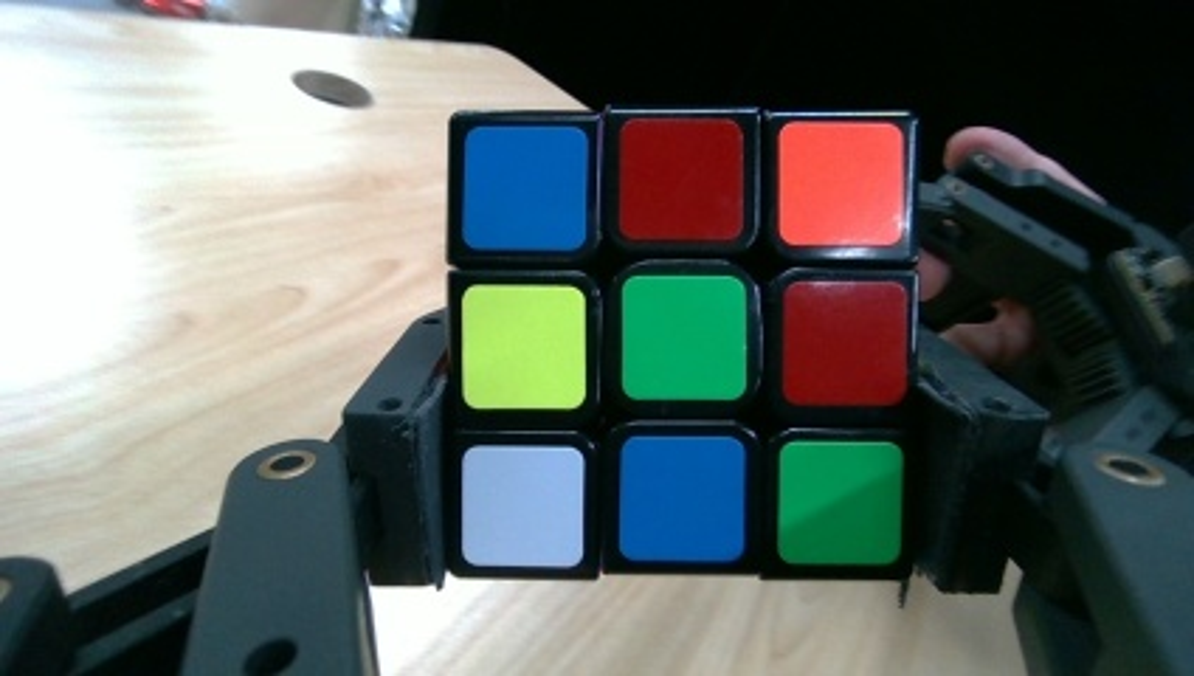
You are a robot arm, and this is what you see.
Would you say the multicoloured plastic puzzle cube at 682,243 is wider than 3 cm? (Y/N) Y
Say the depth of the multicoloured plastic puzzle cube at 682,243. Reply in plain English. The multicoloured plastic puzzle cube at 682,243 has a depth from the camera of 0.079 m.
